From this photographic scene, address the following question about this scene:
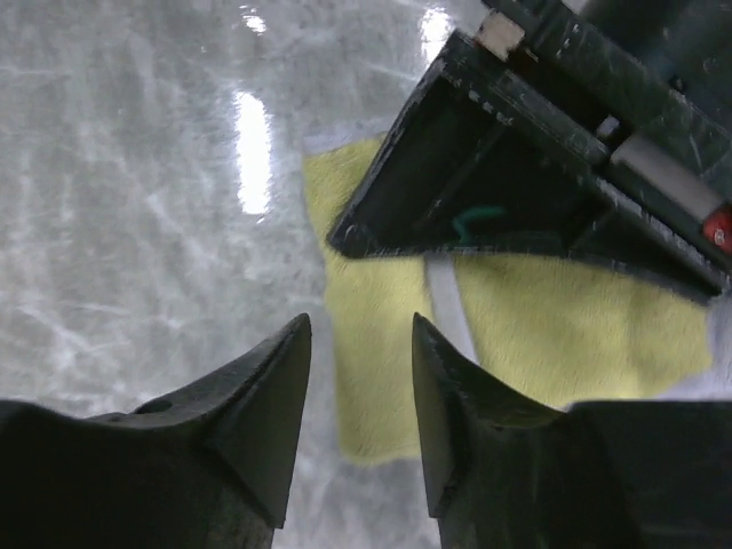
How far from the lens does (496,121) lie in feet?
0.40

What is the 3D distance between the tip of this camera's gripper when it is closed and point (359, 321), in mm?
46

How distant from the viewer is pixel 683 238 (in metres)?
0.12

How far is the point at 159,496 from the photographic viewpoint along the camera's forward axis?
0.05m

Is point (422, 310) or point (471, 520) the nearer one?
point (471, 520)

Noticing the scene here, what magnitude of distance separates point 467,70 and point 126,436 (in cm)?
10.8

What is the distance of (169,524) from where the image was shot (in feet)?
0.18

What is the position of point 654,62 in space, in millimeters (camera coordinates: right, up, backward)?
(66, 50, -105)

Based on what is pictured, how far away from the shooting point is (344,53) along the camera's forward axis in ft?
0.63

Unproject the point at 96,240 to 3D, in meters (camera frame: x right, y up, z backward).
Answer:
(-0.122, 0.014, -0.196)

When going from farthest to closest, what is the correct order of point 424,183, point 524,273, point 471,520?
1. point 524,273
2. point 424,183
3. point 471,520

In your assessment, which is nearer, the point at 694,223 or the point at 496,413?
the point at 496,413

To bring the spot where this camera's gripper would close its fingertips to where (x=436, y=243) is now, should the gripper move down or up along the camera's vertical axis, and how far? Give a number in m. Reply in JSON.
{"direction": "up", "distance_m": 0.028}

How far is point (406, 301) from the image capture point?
0.19 metres

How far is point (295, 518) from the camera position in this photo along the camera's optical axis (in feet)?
0.68

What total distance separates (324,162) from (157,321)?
102mm

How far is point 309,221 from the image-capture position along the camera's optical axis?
7.73 inches

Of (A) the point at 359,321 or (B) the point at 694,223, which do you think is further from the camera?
(A) the point at 359,321

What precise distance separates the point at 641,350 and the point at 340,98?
0.556ft

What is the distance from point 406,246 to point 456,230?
19mm

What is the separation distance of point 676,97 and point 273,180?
0.15 metres

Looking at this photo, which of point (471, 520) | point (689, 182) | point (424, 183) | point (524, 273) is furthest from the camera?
point (524, 273)

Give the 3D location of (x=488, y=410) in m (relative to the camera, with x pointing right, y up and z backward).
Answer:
(0.019, -0.023, -0.074)

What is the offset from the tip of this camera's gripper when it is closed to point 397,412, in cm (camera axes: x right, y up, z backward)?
(1.5, -4.3, -4.8)

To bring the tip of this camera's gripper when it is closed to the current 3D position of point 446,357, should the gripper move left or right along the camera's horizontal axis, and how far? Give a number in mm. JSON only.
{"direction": "right", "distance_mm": 22}

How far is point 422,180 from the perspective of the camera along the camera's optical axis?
143 millimetres
